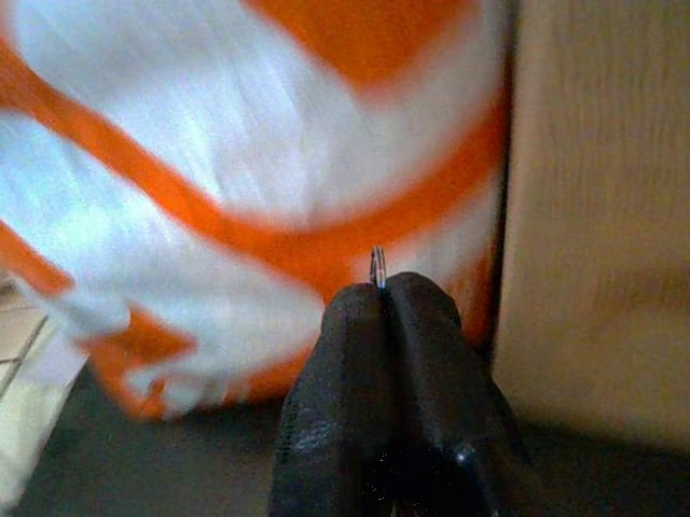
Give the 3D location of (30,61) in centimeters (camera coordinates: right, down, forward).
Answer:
(-9.5, -5.8, 13.3)

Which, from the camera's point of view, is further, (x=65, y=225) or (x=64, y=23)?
(x=65, y=225)

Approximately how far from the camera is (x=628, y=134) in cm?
11.3

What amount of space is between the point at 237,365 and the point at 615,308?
0.588ft

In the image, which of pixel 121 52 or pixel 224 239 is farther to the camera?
pixel 224 239

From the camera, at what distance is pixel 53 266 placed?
19.0 centimetres

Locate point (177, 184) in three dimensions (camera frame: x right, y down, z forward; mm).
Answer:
(-61, -25, 159)

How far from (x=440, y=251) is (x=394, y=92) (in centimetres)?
7.8

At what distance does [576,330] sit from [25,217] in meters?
0.23

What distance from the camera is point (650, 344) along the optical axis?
0.17 metres

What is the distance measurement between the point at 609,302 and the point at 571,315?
15 millimetres

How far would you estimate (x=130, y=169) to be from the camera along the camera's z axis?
158 mm

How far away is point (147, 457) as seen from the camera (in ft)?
0.94

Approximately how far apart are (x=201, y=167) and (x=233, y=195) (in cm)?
1.5

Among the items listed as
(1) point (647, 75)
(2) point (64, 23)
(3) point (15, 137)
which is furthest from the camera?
(3) point (15, 137)

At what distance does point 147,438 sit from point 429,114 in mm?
278

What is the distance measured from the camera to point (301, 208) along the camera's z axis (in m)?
0.17

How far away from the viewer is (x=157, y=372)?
0.24 m

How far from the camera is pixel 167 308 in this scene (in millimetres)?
204

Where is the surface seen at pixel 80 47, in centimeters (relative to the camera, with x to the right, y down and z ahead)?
(-7.7, -6.0, 12.6)

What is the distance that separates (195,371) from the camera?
0.24 metres

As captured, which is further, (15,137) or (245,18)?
(15,137)

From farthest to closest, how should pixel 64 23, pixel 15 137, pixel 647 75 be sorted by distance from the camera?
pixel 15 137, pixel 64 23, pixel 647 75
